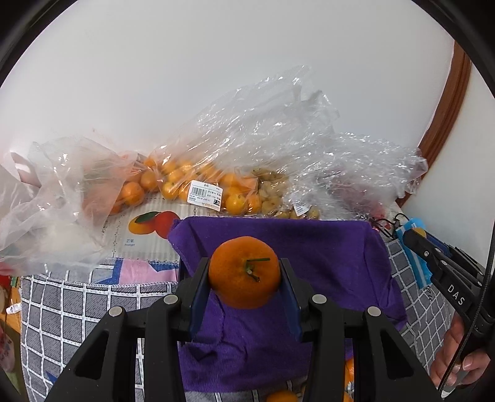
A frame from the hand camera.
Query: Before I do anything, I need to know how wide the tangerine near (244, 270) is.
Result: 1.5 inches.
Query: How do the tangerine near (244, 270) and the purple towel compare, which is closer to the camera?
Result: The tangerine.
